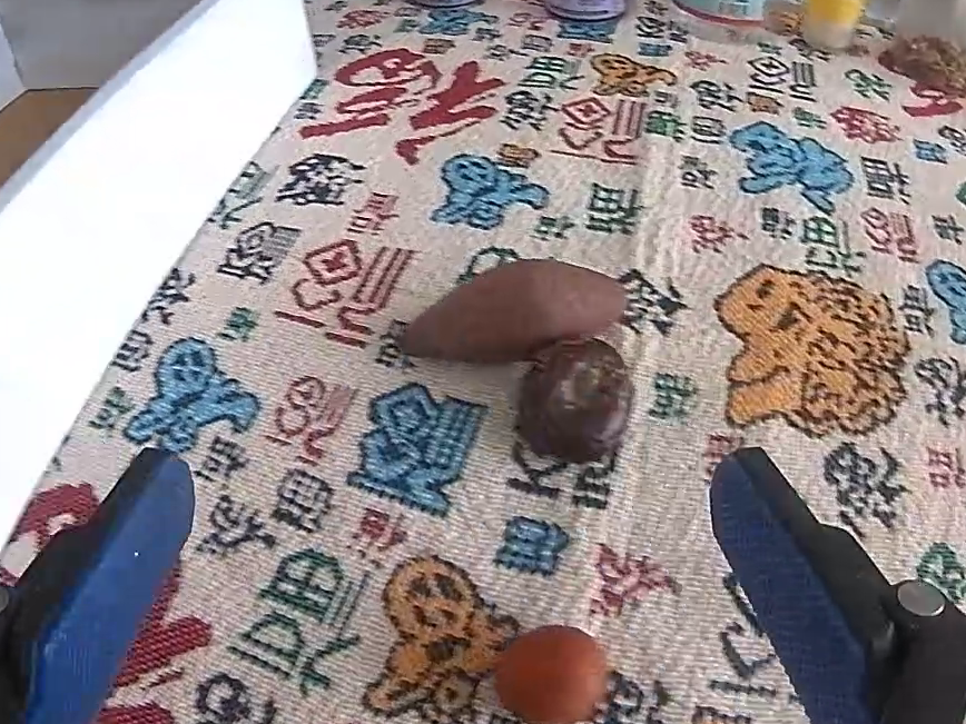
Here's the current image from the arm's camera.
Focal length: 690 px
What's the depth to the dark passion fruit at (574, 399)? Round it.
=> 23 cm, roughly.
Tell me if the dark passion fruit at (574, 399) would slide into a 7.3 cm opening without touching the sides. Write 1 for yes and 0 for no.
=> 1
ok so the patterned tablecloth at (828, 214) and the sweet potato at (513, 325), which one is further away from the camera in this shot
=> The patterned tablecloth is further.
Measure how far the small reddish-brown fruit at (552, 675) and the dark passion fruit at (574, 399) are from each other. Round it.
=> They're about 10 cm apart.
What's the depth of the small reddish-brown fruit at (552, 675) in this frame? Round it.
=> It's 16 cm away.
